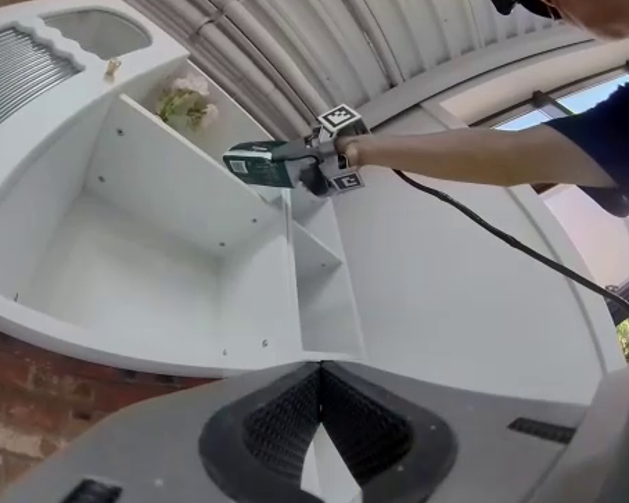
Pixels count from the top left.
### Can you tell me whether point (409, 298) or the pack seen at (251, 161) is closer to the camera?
The pack seen at (251, 161), it seems.

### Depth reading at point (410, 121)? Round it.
Somewhere near 128 centimetres.

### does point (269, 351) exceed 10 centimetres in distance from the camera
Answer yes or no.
Yes.

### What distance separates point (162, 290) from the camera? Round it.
About 41 centimetres from the camera.

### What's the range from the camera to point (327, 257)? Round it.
66 centimetres, roughly.

